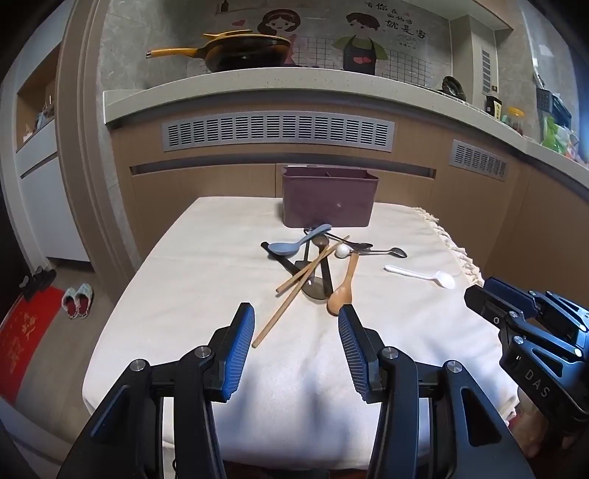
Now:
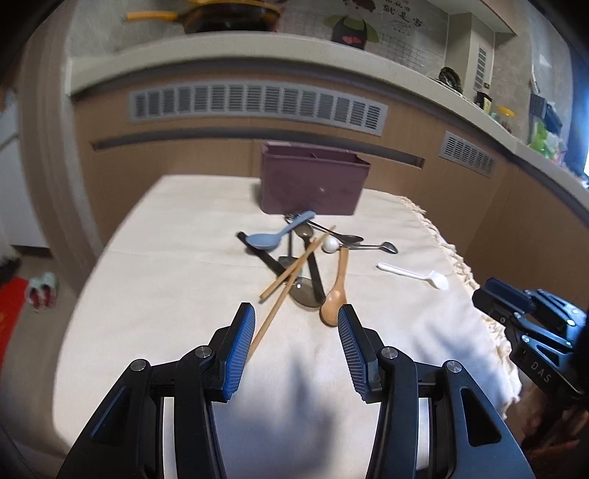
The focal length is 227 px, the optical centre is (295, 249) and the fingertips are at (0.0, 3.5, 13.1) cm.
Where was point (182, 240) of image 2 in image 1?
[213, 249]
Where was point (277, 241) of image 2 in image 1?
[296, 249]
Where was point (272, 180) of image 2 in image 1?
[291, 198]
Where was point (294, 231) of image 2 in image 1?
[311, 240]
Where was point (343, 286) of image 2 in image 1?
[350, 284]
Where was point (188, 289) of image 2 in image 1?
[216, 285]
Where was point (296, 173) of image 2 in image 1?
[311, 190]
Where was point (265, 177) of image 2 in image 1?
[285, 196]
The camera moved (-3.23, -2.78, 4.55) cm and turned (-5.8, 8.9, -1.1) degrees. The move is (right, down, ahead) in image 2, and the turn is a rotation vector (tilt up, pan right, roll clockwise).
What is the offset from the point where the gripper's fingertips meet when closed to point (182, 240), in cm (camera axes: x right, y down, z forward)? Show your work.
Same point in image 1: (213, 249)
Lens distortion: small
Corrected for the turn = (213, 249) rotated by (5.8, -8.9, 1.1) degrees = (170, 223)
Disparity in y = 223 - 240 = -17 px
Pixels from centre = 223 - 249 = -26 px
Depth = (focal length * move down - pixels from centre * move ahead) / disparity = (227 * (-2.78) - (-26) * 4.55) / (-17) = (-631.06 - (-118.3)) / (-17) = -512.76 / (-17) = 30.2 cm
Right of the camera ≈ -16.4 cm
Down from the camera ≈ -1.2 cm
From the fingertips = (right, down, depth) - fingertips = (-16.4, -1.2, 30.2) - (0.0, 3.5, 13.1) = (-16.4, -4.7, 17.1) cm
Between the fingers? no
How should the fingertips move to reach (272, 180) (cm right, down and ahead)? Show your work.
Same point in image 1: (291, 198)
Lens distortion: small
Corrected for the turn = (291, 198) rotated by (5.8, -8.9, 1.1) degrees = (256, 172)
Disparity in x = 256 - 272 = -16 px
Pixels from centre = 256 - 295 = -39 px
Depth = (focal length * move right - pixels from centre * move ahead) / disparity = (227 * (-3.23) - (-39) * 4.55) / (-16) = (-733.21 - (-177.45)) / (-16) = -555.76 / (-16) = 34.7 cm
Right of the camera ≈ -3.6 cm
Down from the camera ≈ -10.9 cm
From the fingertips = (right, down, depth) - fingertips = (-3.6, -10.9, 34.7) - (0.0, 3.5, 13.1) = (-3.6, -14.4, 21.6) cm
Between the fingers? no
